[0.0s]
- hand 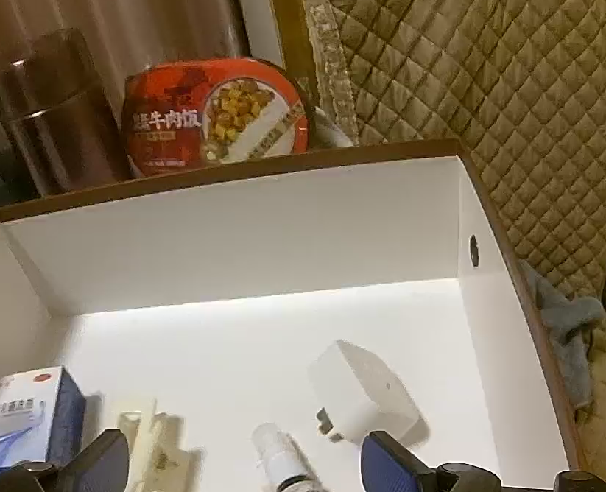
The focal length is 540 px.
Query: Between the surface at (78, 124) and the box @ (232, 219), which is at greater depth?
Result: The surface at (78, 124)
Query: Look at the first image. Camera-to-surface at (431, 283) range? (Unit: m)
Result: About 0.402 meters
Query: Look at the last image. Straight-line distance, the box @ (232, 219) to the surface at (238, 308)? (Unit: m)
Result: About 0.076 meters
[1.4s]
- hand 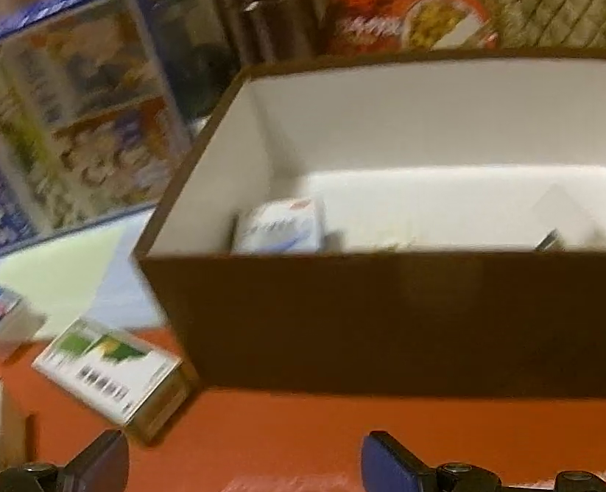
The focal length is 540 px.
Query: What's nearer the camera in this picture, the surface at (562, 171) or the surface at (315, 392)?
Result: The surface at (315, 392)
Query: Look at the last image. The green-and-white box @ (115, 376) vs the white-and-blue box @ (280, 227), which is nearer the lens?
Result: The green-and-white box
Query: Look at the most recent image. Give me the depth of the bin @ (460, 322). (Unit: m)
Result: About 0.269 meters
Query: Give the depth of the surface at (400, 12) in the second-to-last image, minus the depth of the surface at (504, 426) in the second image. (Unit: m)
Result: 0.252 meters
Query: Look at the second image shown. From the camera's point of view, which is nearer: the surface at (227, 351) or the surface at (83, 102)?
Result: The surface at (227, 351)
